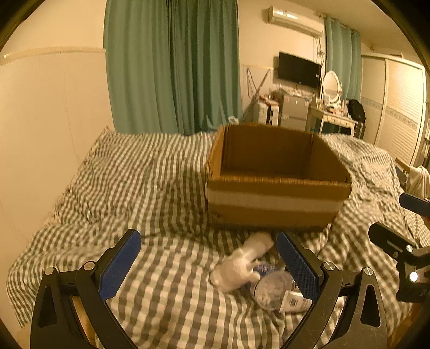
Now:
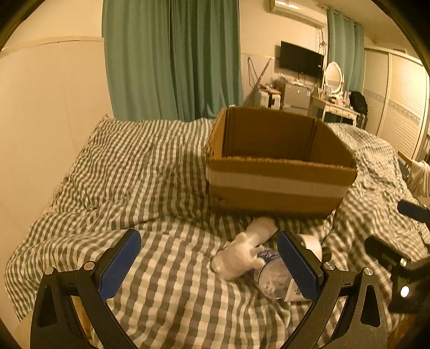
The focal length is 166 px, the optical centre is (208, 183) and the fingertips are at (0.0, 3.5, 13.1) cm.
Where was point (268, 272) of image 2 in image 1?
[264, 285]
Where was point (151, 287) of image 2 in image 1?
[153, 299]
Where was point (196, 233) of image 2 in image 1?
[196, 248]
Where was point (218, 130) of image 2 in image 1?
[216, 148]
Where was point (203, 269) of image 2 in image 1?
[202, 282]
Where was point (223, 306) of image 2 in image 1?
[221, 316]
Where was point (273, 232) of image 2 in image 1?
[270, 247]
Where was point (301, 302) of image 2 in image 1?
[295, 313]
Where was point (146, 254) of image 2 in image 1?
[148, 268]
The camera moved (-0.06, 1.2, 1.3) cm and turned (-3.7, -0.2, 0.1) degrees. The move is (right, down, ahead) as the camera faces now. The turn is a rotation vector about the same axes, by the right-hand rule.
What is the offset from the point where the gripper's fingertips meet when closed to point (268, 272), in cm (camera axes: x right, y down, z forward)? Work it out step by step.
Match in image 1: (264, 285)
Lens distortion: too large to triangulate
Depth ≈ 17.1 cm
Right of the camera ≈ 7.3 cm
Down from the camera ≈ 10.9 cm
Offset = (right, down, depth) - fingertips = (7.3, 10.9, 17.1) - (0.0, 3.5, 13.1) = (7.3, 7.4, 4.0) cm
Between the fingers? no
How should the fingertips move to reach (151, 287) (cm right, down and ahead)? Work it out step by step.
Match in image 1: (153, 299)
Lens distortion: too large to triangulate
Depth ≈ 14.1 cm
Right of the camera ≈ -6.0 cm
Down from the camera ≈ 11.0 cm
Offset = (right, down, depth) - fingertips = (-6.0, 11.0, 14.1) - (0.0, 3.5, 13.1) = (-6.0, 7.5, 1.0) cm
Between the fingers? no
